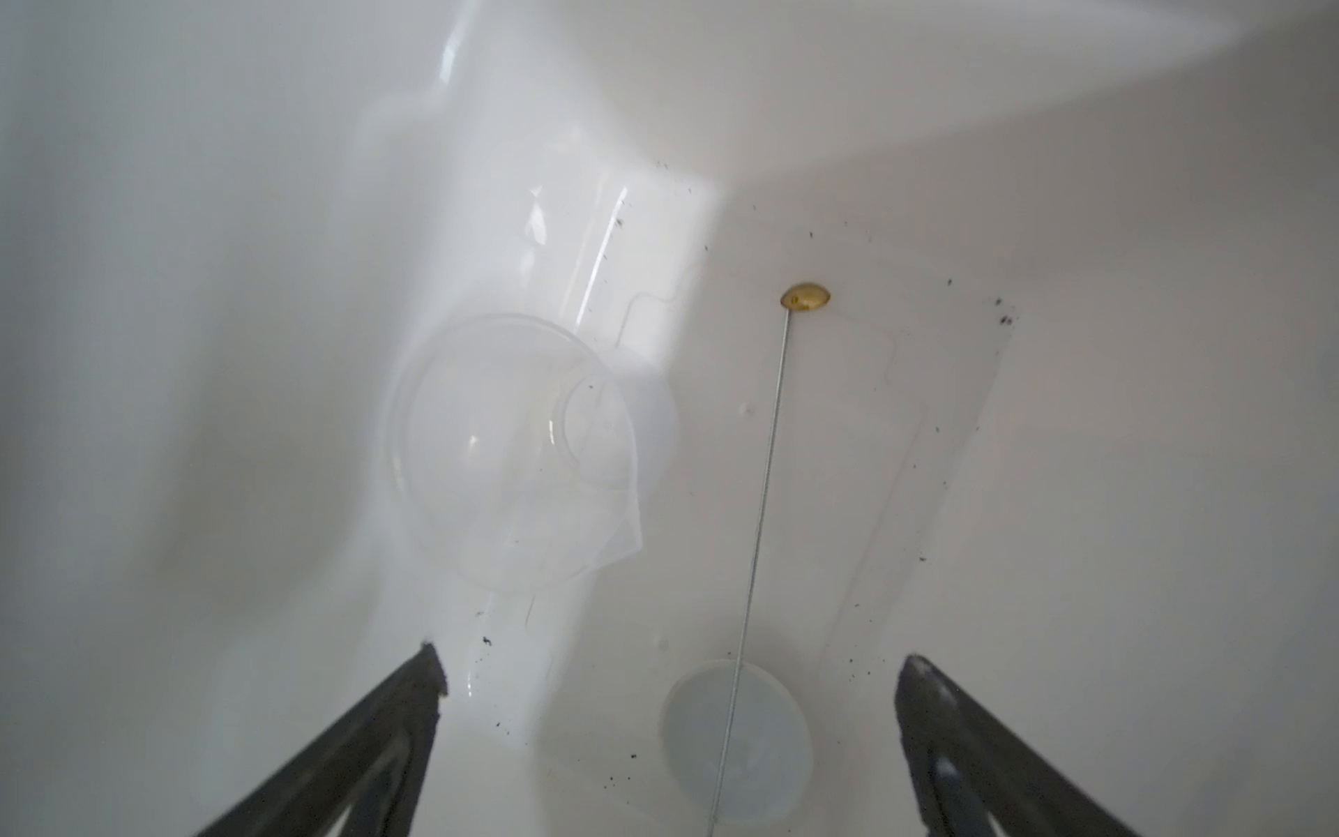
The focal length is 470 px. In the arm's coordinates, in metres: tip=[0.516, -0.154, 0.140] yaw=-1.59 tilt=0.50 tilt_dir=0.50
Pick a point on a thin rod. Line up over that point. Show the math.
Thin rod: at (788, 309)
Spot straight below the gripper: (733, 527)
Error right in the image ≈ 0.024 m
Error up in the image ≈ 0.090 m
Image right, in the arm's axes = (cos(yaw), sin(yaw)) = (cos(-1.59), sin(-1.59)) = (-0.019, -1.000)
Image up, in the arm's axes = (-sin(yaw), cos(yaw)) = (1.000, -0.019)
Move = error right × image right + error up × image up = 0.024 × (-0.019, -1.000) + 0.090 × (1.000, -0.019) = (0.090, -0.026) m
Goal = tip + move = (0.516, -0.154) + (0.090, -0.026) = (0.606, -0.180) m
Length of the move = √(0.090² + (-0.026)²) = 0.094 m
Lined up before the move (within 0.02 m)? 0.094 ≥ 0.02, so no
